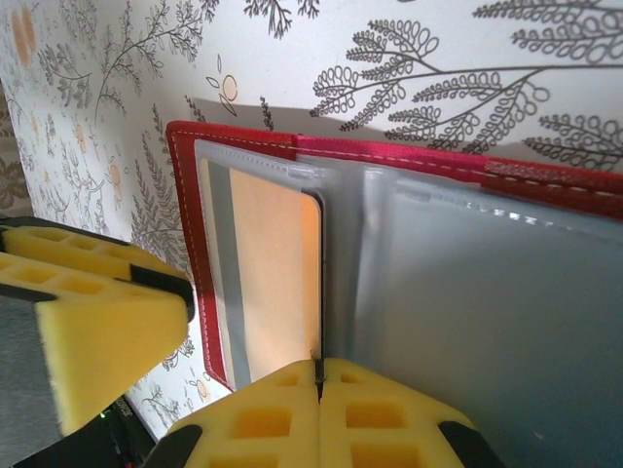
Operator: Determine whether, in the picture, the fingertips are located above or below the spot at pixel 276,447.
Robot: above
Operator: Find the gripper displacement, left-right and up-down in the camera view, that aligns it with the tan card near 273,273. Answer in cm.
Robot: 1.2 to the left, 1.8 up
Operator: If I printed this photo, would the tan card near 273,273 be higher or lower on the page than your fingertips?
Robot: higher
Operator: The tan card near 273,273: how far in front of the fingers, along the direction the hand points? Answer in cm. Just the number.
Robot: 2.1
